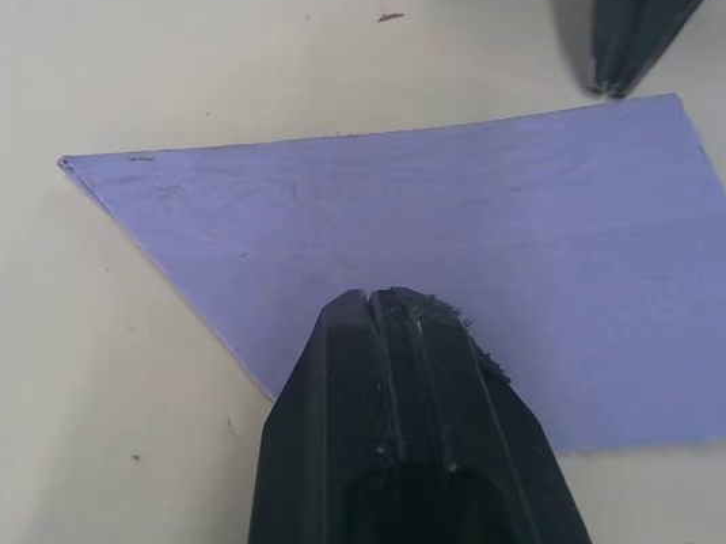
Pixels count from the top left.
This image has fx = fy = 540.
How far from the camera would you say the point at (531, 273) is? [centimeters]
9.9 cm
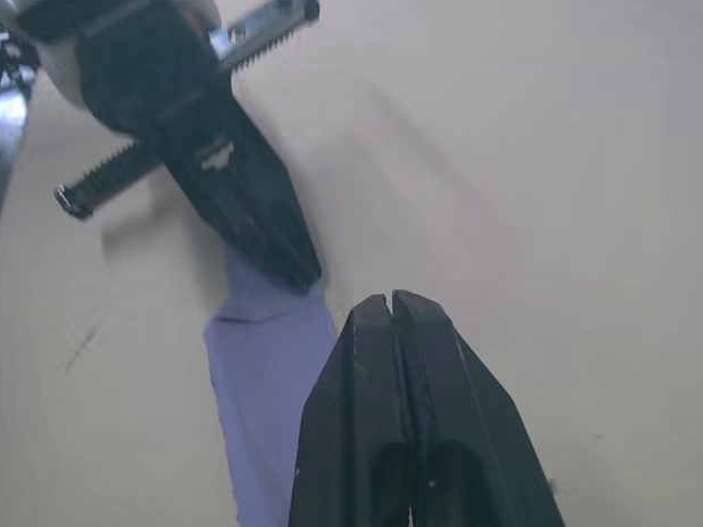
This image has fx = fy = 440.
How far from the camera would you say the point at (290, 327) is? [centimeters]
15.8 cm
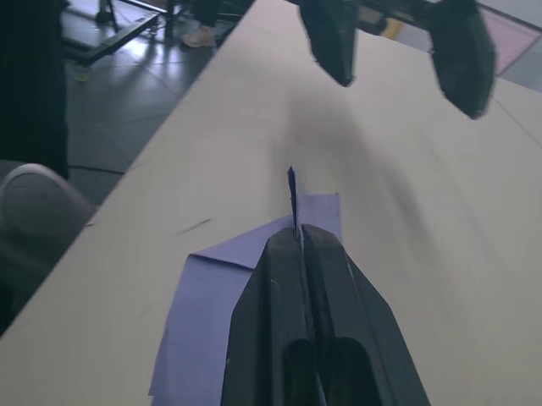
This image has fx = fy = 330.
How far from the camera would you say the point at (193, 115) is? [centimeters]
21.8 cm
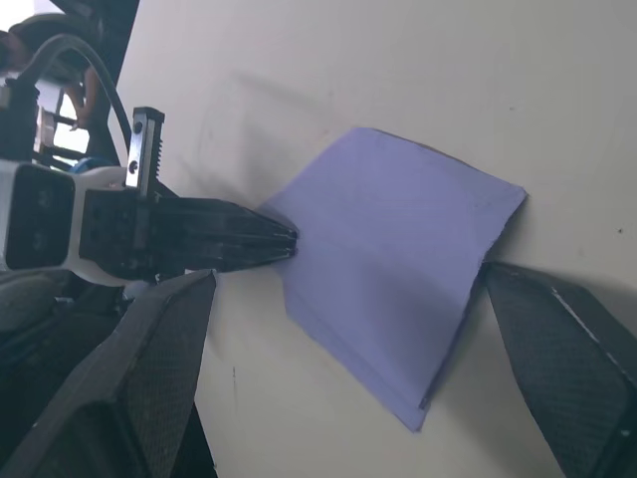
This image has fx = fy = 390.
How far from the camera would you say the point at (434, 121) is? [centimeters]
12.8 cm
